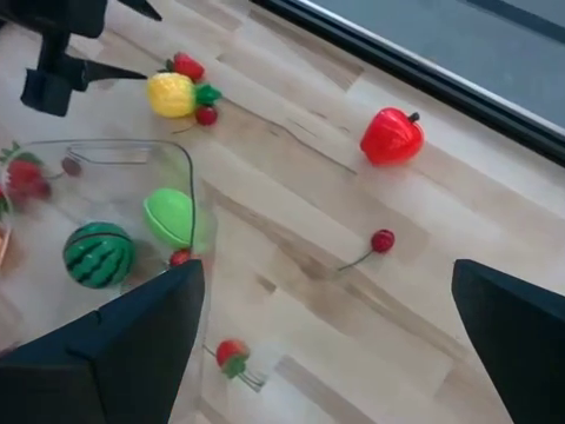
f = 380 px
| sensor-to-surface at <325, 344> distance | 35.5 cm |
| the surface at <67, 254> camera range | 35.4 cm |
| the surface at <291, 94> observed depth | 44.9 cm |
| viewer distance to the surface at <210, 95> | 43.6 cm |
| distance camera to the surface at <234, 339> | 36.6 cm |
